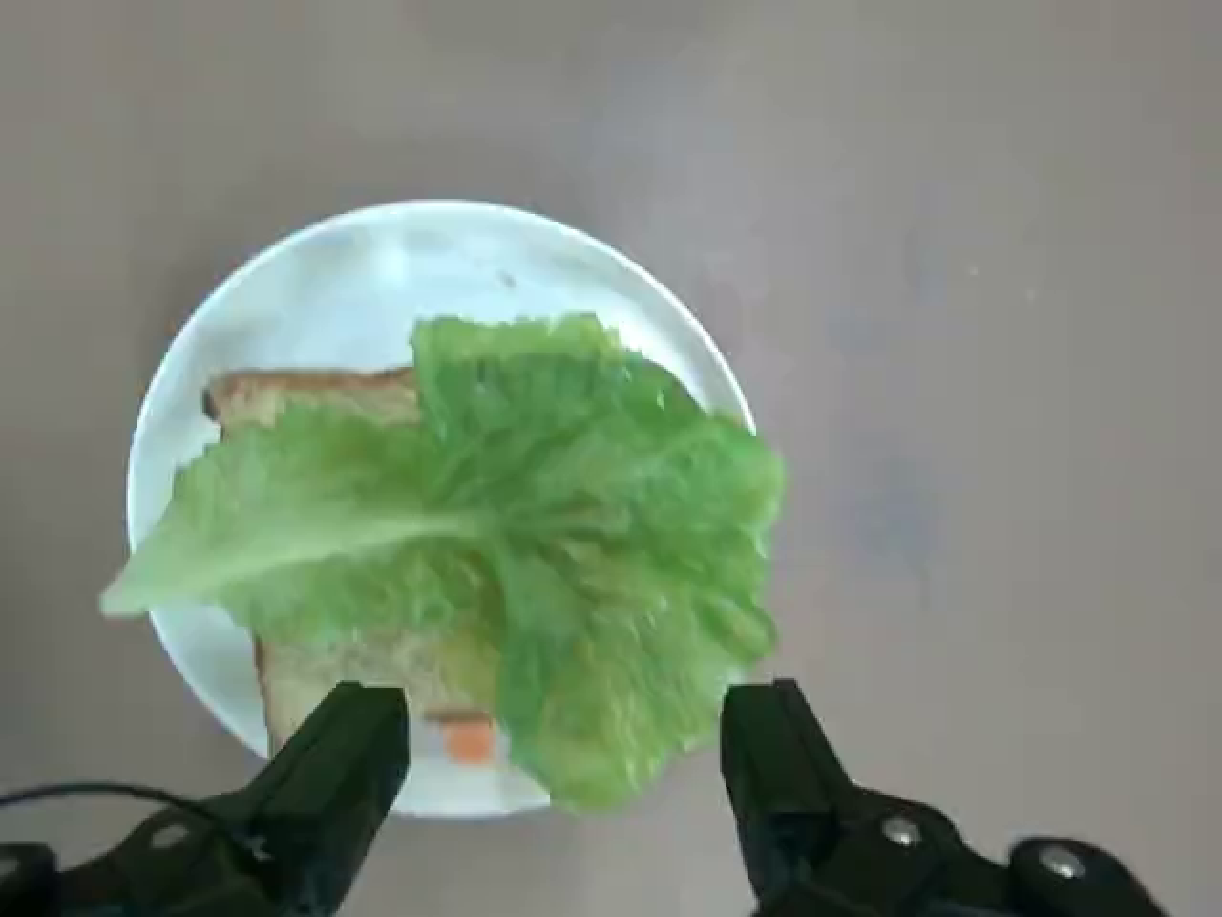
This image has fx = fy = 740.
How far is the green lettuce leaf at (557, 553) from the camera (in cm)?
20.0
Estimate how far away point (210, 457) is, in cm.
19.2
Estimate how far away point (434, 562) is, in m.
0.19
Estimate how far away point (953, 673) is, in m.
0.25
